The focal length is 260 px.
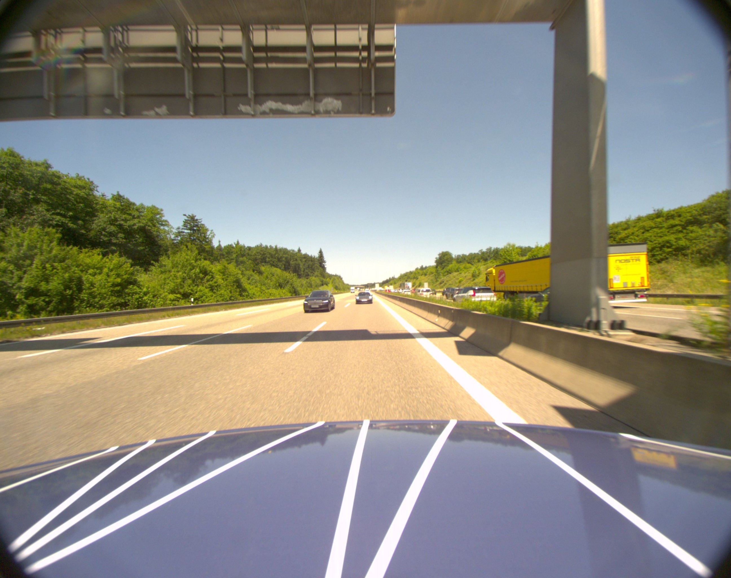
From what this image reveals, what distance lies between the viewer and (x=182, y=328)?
1304 centimetres

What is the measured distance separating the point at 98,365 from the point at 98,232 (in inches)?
1900

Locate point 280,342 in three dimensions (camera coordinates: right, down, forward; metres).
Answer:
(-2.86, 1.67, 8.45)

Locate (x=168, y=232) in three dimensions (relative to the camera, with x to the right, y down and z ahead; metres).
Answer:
(-53.80, -16.01, 69.68)

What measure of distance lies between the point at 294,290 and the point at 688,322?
59881mm

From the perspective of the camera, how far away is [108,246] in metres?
40.0

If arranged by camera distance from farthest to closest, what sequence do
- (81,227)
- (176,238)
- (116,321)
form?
(176,238)
(81,227)
(116,321)

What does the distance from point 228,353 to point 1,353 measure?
8.01 metres

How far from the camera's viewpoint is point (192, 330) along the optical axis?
12.2 m

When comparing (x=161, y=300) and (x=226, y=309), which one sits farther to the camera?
(x=226, y=309)

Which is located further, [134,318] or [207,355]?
[134,318]

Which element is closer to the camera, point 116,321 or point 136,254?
point 116,321

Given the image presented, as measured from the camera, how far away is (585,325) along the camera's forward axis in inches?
173

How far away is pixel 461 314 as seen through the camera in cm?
795

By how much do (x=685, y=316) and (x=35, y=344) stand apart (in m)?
18.1

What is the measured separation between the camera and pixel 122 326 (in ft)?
47.6

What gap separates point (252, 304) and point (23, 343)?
65.5ft

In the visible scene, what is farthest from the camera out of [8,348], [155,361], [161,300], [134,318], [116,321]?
[161,300]

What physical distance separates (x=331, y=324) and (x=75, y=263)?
1926cm

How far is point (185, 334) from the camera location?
10.9 metres

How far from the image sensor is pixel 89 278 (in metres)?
17.3

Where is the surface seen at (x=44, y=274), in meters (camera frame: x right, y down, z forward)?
(-18.64, -1.00, 14.83)

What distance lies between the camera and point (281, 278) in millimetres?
59518
